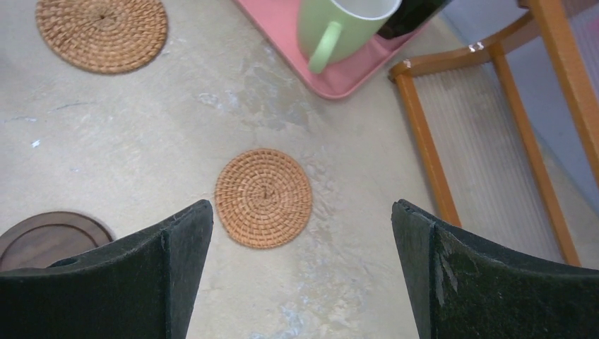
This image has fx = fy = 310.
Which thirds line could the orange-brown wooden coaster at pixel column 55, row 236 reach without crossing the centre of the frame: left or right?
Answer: left
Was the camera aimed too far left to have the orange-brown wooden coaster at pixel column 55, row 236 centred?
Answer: no
